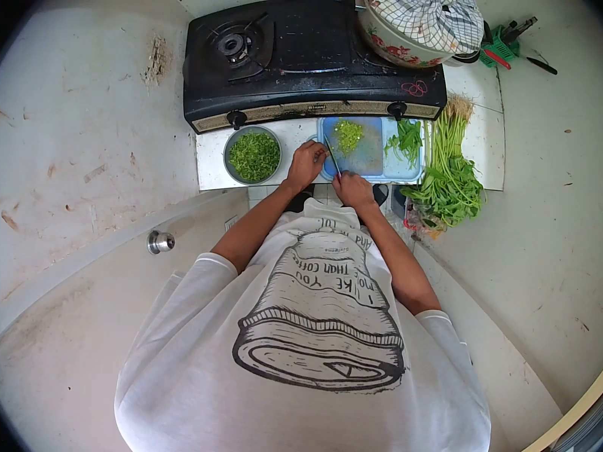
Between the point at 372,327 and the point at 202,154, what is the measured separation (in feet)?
2.191

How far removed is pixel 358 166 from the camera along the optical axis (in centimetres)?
62.0

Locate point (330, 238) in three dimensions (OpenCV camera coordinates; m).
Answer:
(0.051, 0.022, 0.399)

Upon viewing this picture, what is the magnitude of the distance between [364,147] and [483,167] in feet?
1.522

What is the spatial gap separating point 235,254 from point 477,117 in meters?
0.858

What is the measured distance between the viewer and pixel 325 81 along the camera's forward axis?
476 millimetres

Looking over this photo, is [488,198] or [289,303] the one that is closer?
[289,303]

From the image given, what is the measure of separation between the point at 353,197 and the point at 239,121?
362 millimetres

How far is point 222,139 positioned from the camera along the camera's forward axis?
645 mm

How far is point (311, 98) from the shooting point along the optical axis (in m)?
0.504

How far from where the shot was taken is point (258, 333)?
206mm

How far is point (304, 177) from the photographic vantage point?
1.802ft

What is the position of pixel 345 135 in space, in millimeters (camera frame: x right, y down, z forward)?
(116, -249, 591)

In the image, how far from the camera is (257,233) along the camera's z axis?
1.441 feet

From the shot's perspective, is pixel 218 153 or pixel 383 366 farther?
pixel 218 153

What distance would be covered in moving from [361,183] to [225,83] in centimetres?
43.2

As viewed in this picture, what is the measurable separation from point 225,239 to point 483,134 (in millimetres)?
864

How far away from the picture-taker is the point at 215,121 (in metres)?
0.550

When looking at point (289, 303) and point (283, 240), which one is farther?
point (283, 240)

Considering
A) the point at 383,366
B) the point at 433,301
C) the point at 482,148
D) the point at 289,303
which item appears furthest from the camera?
the point at 482,148

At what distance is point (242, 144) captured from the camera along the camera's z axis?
0.599 m

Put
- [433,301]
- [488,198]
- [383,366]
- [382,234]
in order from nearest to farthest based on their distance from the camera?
[383,366], [433,301], [382,234], [488,198]

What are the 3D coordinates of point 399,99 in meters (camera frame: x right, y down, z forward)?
(0.244, -0.326, 0.488)
